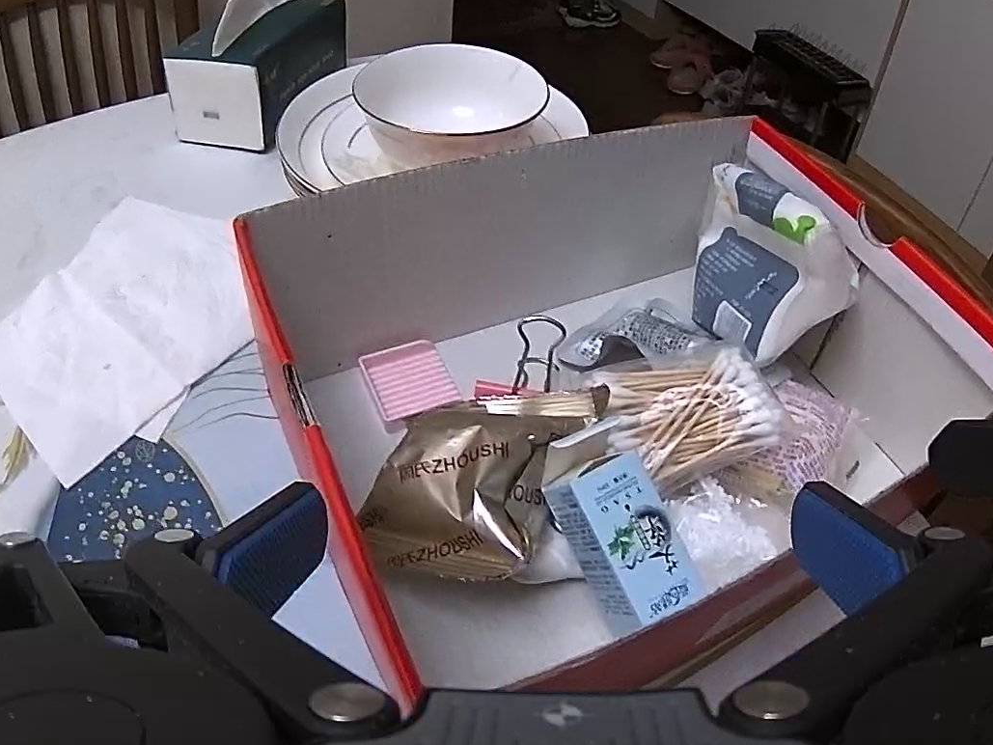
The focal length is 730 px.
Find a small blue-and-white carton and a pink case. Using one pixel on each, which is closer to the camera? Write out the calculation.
Small blue-and-white carton: at (632, 542), depth ≈ 24.6 cm
Pink case: at (405, 378), depth ≈ 35.6 cm
Comparison: 24.6 < 35.6
Answer: small blue-and-white carton
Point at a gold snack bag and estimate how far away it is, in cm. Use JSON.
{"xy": [449, 499], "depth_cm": 25.9}
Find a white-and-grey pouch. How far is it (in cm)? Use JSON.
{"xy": [753, 262], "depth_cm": 33.5}
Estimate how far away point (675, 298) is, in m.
0.43
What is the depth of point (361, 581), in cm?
17.5
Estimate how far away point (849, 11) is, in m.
1.83
